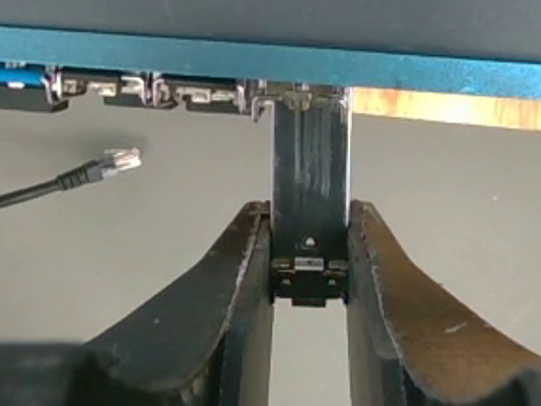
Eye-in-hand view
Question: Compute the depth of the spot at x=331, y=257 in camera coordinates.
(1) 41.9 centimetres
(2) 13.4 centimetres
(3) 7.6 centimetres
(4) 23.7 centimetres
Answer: (2) 13.4 centimetres

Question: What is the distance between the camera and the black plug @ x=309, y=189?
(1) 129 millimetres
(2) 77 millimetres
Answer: (1) 129 millimetres

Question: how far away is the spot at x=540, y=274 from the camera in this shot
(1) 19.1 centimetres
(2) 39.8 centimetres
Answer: (2) 39.8 centimetres

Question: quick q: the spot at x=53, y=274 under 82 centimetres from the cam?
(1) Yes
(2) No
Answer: (1) Yes

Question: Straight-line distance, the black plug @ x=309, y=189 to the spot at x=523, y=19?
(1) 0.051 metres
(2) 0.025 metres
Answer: (1) 0.051 metres

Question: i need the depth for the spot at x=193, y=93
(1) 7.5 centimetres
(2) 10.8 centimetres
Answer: (2) 10.8 centimetres

